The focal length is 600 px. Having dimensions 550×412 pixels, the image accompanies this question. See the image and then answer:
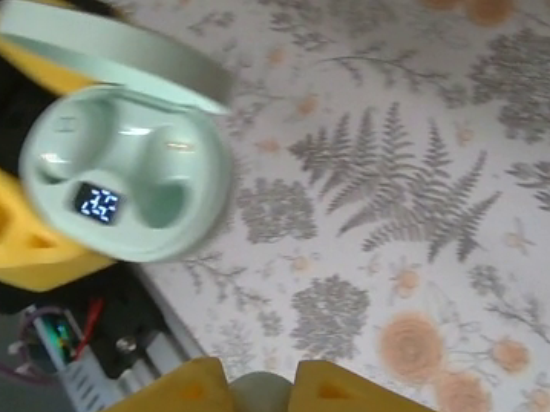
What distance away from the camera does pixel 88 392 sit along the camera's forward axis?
0.52m

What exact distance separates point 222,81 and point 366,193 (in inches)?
12.00

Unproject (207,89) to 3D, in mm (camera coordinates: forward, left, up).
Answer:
(119, 14, 24)

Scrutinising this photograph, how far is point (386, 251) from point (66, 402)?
317 mm

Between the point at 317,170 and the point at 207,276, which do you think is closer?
the point at 317,170

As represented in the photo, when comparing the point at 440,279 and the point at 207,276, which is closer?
the point at 440,279

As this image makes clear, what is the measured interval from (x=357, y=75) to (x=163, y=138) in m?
0.32

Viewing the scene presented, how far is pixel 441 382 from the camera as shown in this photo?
365mm

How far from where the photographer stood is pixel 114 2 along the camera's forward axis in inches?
24.61

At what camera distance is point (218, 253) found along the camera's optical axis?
475mm

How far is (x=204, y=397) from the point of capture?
82 millimetres

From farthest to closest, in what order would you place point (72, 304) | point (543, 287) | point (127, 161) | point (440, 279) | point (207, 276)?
point (72, 304), point (207, 276), point (440, 279), point (543, 287), point (127, 161)

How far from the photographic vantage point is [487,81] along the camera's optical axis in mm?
389

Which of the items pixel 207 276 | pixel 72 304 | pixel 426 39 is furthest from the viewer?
pixel 72 304

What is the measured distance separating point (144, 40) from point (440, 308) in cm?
30.6

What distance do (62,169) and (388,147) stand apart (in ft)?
0.99

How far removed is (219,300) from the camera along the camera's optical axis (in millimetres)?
464

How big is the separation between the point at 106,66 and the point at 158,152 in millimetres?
24

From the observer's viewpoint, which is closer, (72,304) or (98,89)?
(98,89)

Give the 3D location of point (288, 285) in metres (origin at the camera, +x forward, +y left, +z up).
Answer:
(0.435, -0.010, -0.056)

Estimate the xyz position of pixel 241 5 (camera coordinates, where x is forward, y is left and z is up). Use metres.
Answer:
(0.523, 0.030, 0.179)

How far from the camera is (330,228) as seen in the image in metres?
0.43

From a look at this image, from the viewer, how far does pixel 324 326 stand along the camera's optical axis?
41.4 centimetres
